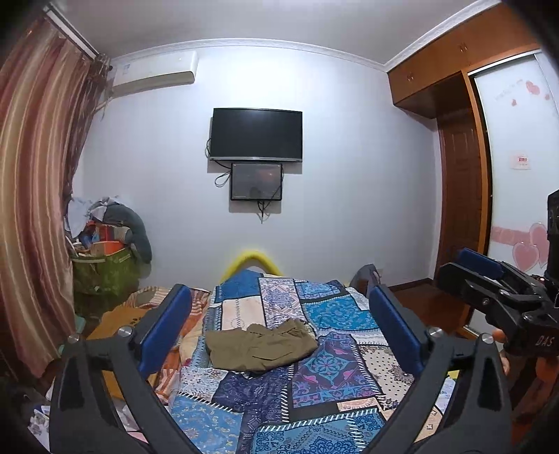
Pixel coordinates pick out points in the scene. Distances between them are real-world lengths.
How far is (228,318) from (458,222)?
2.383 metres

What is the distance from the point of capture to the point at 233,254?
5.578 feet

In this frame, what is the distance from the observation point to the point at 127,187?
4.801 feet

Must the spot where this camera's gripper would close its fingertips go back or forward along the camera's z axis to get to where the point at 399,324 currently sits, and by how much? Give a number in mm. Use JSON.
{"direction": "back", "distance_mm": 42}

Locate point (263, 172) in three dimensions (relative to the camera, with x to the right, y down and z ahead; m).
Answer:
(-0.136, -0.404, 1.604)

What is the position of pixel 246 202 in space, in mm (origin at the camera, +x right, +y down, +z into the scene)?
(-273, -180, 1679)

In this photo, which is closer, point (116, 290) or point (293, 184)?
point (116, 290)

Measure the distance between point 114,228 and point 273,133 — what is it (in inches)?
57.48

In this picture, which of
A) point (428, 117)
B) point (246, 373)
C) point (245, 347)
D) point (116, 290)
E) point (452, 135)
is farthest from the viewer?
point (428, 117)

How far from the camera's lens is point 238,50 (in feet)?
4.855

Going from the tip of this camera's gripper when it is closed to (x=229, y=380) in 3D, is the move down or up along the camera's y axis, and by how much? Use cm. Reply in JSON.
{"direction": "down", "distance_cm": 35.7}

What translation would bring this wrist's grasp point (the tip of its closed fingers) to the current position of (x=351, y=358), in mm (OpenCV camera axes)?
(186, 314, 331)

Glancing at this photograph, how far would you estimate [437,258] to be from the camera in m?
2.052

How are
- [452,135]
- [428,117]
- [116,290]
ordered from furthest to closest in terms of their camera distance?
[428,117] > [452,135] > [116,290]

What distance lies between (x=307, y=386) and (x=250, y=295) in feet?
1.748

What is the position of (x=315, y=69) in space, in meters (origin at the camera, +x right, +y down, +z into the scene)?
(0.327, -1.489, 1.633)

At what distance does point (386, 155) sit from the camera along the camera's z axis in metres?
1.867

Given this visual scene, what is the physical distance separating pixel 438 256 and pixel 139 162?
10.687 feet

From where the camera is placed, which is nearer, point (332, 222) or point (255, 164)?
point (255, 164)

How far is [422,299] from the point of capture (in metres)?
1.830

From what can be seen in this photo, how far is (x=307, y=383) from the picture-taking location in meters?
0.386

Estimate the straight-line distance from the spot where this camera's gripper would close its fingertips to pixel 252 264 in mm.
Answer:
1636

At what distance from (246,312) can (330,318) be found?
0.325m

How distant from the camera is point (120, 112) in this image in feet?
4.477

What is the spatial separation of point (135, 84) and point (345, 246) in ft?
8.202

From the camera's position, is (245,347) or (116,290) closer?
(245,347)

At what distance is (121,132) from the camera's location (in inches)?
54.93
